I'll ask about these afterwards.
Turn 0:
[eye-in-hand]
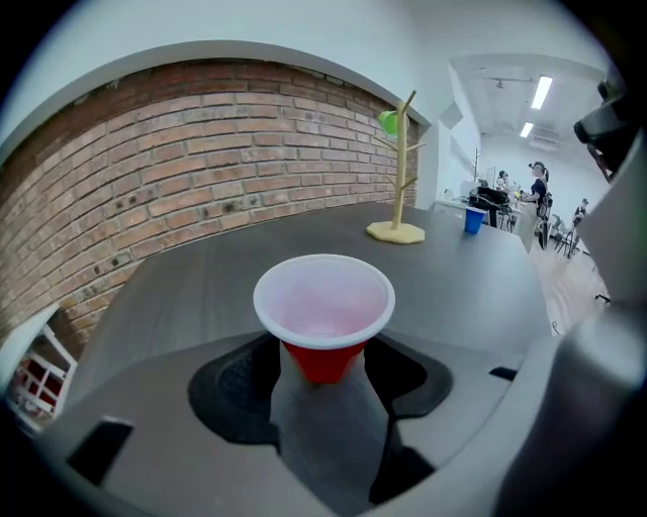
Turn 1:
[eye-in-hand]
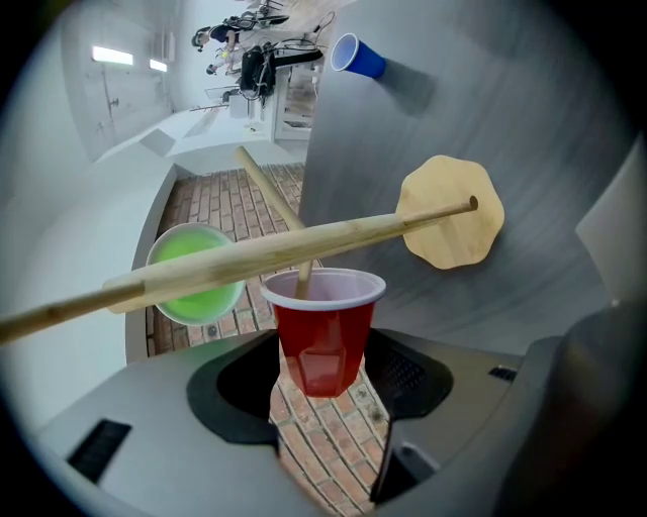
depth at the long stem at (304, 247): 93 millimeters
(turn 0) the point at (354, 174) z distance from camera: 818 millimeters
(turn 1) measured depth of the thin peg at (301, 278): 96 millimeters
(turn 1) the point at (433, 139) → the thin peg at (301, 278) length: 268 millimeters
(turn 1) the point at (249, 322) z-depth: 450 millimeters
